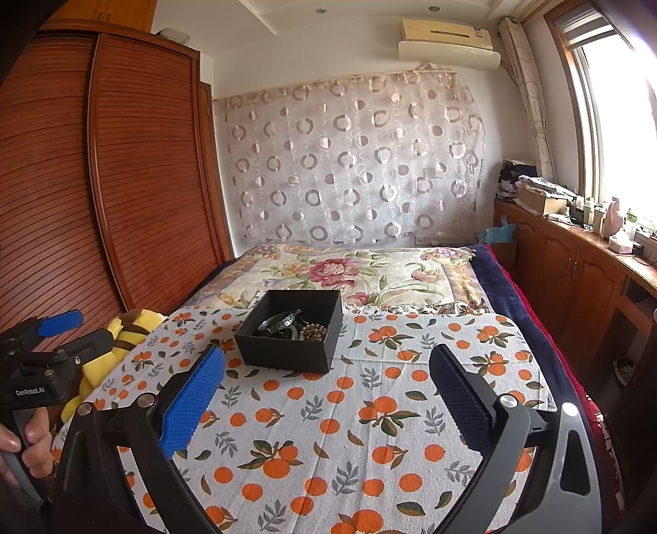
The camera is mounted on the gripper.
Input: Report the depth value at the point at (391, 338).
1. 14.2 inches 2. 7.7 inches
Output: 1. 14.2 inches
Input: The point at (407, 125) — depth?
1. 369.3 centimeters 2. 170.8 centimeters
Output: 2. 170.8 centimeters
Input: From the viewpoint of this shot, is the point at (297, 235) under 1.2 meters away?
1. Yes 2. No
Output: 2. No
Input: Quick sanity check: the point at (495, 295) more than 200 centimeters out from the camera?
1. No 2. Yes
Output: 1. No
